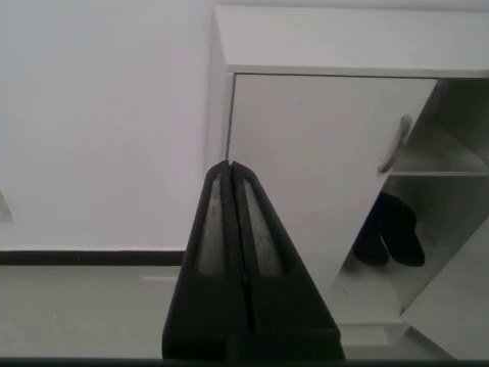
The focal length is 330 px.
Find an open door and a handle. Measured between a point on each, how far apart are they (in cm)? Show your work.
Open door: at (480, 290), depth ≈ 73.7 cm
Handle: at (401, 141), depth ≈ 50.6 cm
Gap across the image ≈ 44.2 cm
Depth gap = 73.7 - 50.6 = 23.1 cm
Total distance = sqrt(gap across the image^2 + depth gap^2) = sqrt(44.2^2 + 23.1^2) = 49.9 cm
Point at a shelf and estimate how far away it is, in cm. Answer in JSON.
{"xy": [434, 162], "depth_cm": 68.8}
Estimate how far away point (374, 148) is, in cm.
52.5
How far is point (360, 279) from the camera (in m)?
1.025
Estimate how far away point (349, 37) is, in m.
0.525
